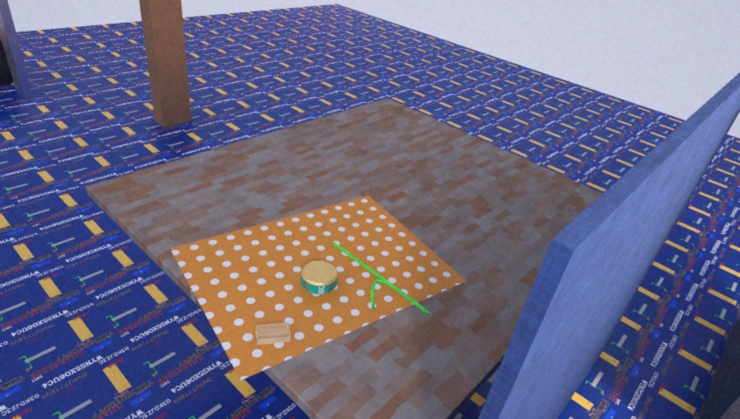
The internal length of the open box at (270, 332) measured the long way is 0.062 metres.
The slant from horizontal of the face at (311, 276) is 2°.
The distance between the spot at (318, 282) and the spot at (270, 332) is 0.156 metres.
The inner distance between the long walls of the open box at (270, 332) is 0.035 metres.
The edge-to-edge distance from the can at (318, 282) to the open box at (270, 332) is 0.110 metres.
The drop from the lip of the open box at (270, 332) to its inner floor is 0.012 metres.
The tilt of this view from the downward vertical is 57°.
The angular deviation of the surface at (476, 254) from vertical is 90°.
